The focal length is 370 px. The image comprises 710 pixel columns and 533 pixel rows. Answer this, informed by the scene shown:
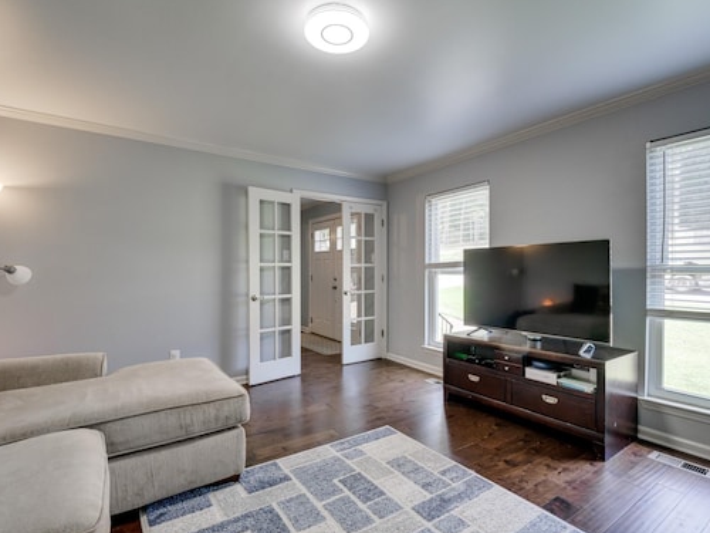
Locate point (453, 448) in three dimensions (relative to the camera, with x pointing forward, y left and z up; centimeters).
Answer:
(235, -65, -119)

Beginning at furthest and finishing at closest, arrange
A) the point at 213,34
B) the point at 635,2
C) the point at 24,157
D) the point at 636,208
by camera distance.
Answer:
the point at 24,157 → the point at 636,208 → the point at 213,34 → the point at 635,2

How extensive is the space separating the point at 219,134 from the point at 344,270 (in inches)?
78.5

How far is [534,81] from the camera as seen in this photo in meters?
2.37

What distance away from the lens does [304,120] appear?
3046mm

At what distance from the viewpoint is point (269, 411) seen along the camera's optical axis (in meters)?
3.06

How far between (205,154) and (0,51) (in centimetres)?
160

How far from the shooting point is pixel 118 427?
1716 mm

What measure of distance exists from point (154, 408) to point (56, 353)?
6.16ft

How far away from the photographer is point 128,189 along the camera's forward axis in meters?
3.34

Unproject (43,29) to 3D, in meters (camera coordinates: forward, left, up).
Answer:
(1.96, 1.58, 1.20)

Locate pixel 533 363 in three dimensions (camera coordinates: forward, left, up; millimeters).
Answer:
(2645, -1319, -714)

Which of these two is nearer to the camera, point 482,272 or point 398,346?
point 482,272

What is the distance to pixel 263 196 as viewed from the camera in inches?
153

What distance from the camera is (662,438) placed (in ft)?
7.68

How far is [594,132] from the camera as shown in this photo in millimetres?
2743

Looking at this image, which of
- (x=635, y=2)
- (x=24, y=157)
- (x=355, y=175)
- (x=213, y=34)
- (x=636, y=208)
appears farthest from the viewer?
(x=355, y=175)

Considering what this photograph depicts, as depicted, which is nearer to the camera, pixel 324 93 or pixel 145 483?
pixel 145 483

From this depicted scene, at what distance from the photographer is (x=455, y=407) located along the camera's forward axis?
10.1ft

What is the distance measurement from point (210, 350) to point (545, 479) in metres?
3.04

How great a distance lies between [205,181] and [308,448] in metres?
2.67

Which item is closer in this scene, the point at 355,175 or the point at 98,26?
the point at 98,26

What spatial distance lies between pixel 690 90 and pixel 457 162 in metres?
1.91
